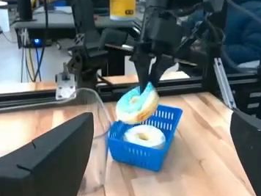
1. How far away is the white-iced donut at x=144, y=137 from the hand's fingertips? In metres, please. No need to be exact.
It's 0.36m.
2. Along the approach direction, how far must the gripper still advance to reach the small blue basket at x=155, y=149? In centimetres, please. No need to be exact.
Looks like 23cm.
